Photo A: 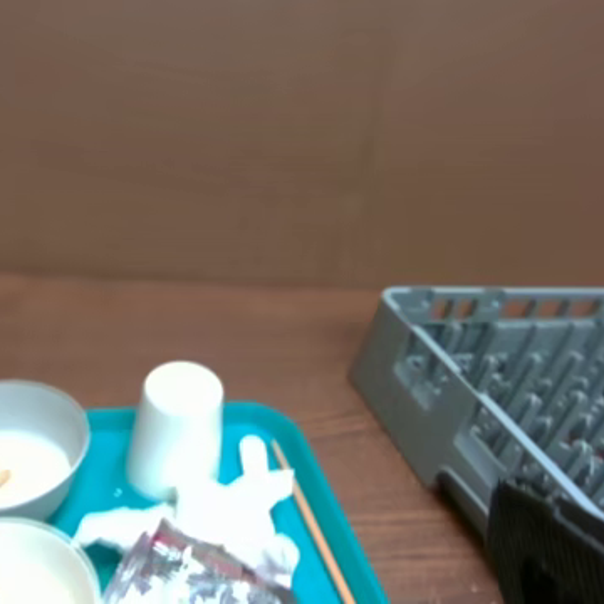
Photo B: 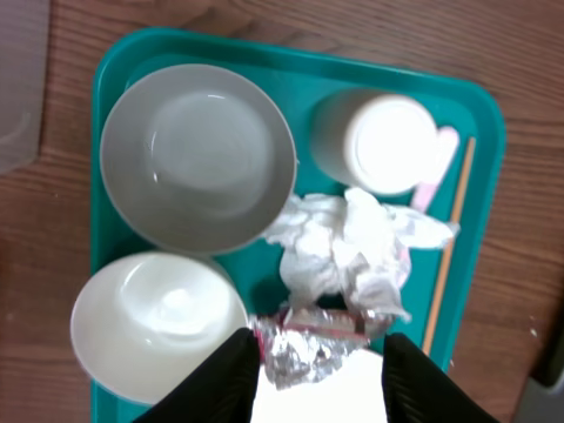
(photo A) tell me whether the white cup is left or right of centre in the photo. left
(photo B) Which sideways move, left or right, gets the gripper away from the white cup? left
